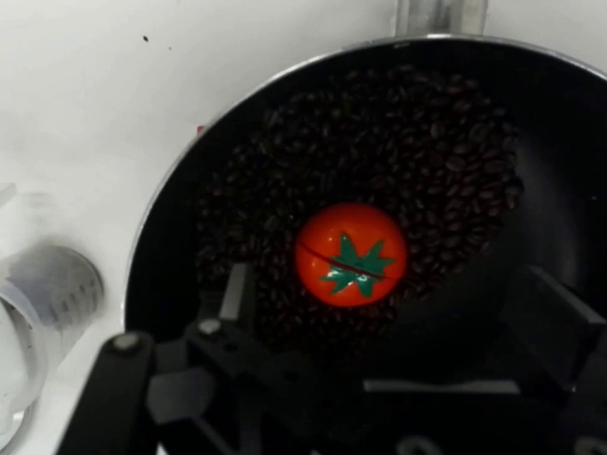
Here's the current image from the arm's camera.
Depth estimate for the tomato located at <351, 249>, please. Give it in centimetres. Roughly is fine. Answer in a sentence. The camera is separated from the tomato located at <351, 249> by 25 centimetres.
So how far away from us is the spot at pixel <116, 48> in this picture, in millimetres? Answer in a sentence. Seen from the camera, the spot at pixel <116, 48> lies at a depth of 277 millimetres.
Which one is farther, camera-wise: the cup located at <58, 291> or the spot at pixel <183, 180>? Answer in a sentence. Out of the cup located at <58, 291> and the spot at pixel <183, 180>, the one further from the camera is the cup located at <58, 291>.
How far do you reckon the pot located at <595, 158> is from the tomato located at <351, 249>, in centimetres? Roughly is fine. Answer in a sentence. The real-world distance between the pot located at <595, 158> and the tomato located at <351, 249> is approximately 12 centimetres.
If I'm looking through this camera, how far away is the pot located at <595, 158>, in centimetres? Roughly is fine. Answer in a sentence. The pot located at <595, 158> sits 21 centimetres from the camera.
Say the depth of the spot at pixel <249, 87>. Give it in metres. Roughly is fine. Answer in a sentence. The z-distance from the camera to the spot at pixel <249, 87> is 0.28 metres.
